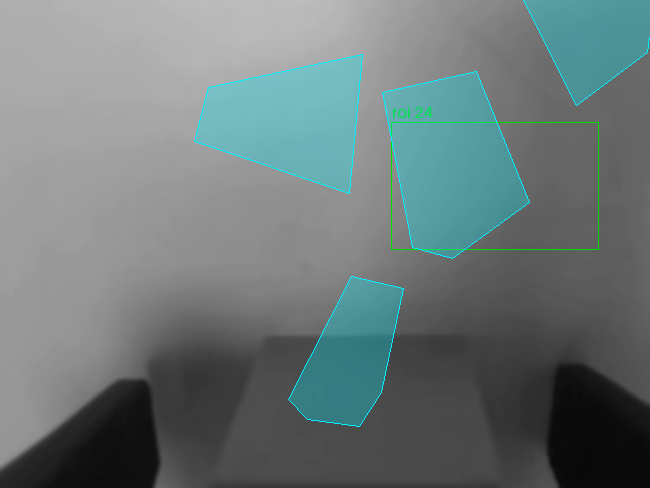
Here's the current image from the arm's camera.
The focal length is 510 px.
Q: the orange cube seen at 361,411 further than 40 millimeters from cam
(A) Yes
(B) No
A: A
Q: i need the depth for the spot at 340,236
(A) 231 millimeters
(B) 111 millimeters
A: B
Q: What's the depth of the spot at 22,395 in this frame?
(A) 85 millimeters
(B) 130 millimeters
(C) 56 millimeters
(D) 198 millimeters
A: B
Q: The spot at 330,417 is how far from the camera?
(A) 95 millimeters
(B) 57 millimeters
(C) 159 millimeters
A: A
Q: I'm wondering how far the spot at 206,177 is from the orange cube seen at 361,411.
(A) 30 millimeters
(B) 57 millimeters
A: B
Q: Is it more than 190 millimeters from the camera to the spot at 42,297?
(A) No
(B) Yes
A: A
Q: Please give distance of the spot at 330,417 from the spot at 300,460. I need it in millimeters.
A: 11 millimeters.
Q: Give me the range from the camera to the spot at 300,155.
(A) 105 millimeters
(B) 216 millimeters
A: A
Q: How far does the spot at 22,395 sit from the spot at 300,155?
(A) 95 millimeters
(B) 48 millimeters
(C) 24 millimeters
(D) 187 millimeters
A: A
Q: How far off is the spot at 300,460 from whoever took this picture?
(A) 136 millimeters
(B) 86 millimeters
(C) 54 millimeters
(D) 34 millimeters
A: B
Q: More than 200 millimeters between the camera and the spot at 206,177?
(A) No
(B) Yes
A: A
